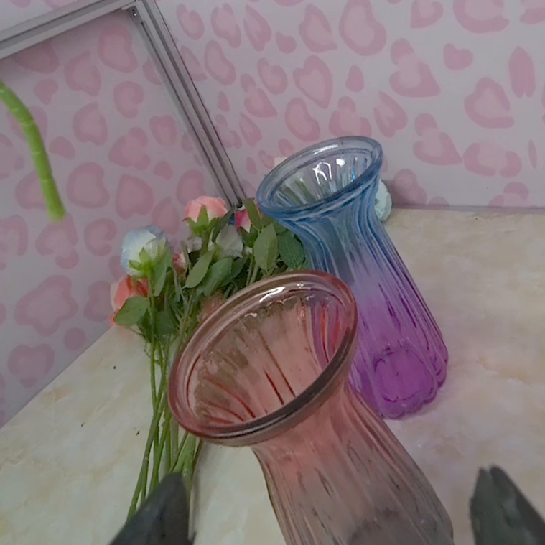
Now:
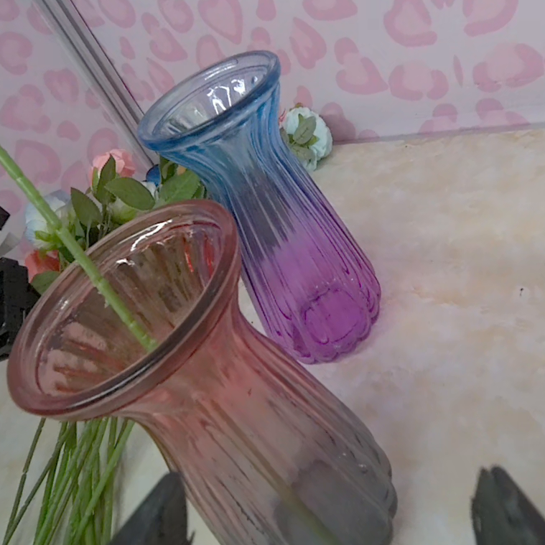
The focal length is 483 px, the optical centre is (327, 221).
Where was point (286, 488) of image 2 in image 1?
[362, 531]
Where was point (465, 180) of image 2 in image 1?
[534, 260]
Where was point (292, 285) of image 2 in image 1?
[368, 341]
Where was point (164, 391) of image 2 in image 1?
[288, 433]
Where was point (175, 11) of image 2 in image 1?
[271, 75]
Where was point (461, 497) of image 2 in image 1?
out of view
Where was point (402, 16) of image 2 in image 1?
[482, 101]
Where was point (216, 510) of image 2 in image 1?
[306, 541]
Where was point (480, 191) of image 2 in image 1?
out of view
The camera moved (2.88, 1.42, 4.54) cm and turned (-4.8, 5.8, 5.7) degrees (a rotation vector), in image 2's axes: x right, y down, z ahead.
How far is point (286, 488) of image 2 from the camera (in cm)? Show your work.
Match in image 1: (362, 531)
Lens distortion: small, but non-square pixels can throw off triangulation
Estimated depth ≈ 23.0 cm
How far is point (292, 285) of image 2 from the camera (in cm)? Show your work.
Match in image 1: (368, 341)
Lens distortion: small, but non-square pixels can throw off triangulation
Estimated depth ≈ 37.0 cm
